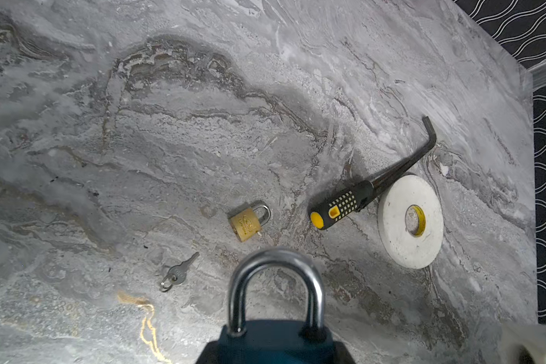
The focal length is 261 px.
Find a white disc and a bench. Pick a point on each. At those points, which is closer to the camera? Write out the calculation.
White disc: at (411, 221), depth ~ 36.0 cm
Bench: at (72, 152), depth ~ 20.6 cm
Comparison: 20.6 < 36.0
Closer to the camera: bench
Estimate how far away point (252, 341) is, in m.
0.083
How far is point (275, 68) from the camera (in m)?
0.295
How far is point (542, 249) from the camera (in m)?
0.546
